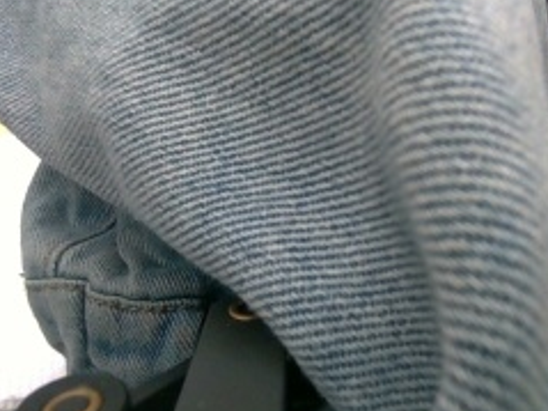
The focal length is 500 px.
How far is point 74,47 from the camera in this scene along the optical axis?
0.084m

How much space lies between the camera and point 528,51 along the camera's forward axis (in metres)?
0.060

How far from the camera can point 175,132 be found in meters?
0.077

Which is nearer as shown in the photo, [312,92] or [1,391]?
[312,92]

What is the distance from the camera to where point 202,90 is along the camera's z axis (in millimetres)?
76

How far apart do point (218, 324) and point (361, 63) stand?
47 millimetres

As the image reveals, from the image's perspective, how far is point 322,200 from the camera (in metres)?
0.071

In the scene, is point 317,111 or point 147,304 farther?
point 147,304

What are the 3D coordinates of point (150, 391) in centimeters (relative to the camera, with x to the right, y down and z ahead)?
(-1.9, 2.8, 7.8)

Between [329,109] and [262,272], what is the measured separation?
0.025 metres

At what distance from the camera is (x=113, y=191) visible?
8.7 centimetres

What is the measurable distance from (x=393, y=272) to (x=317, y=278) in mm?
11

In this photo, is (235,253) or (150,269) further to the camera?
(150,269)

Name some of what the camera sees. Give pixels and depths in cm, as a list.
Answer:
- fabric (347, 157): 6.9 cm

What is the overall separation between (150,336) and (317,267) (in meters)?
0.046

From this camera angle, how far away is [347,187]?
0.069m

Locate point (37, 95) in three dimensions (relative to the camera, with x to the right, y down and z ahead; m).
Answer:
(-0.042, -0.020, 0.092)

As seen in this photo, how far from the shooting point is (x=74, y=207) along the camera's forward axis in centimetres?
10.7
